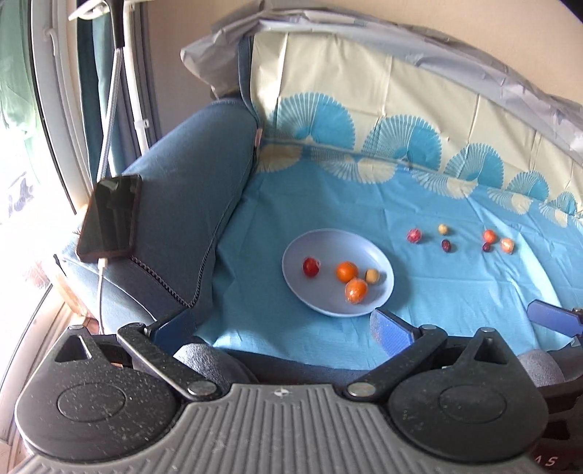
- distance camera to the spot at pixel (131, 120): 785 mm
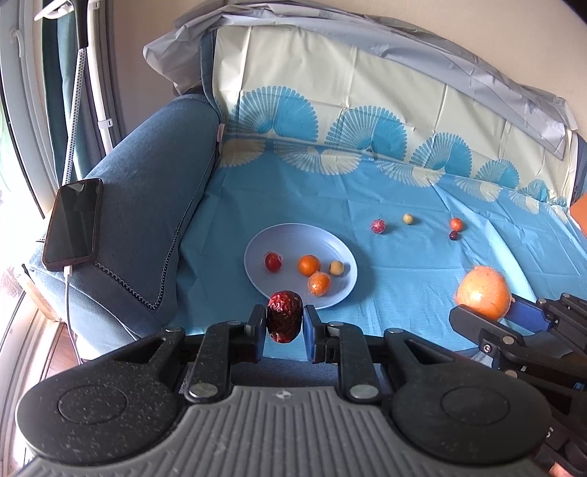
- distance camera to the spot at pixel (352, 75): 667 mm
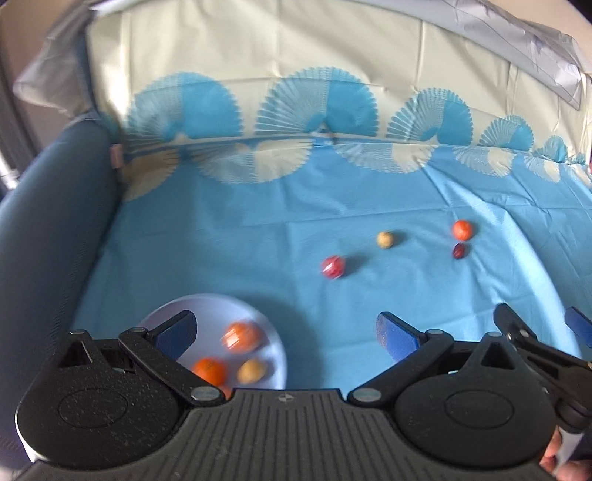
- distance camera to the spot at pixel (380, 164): 543 mm
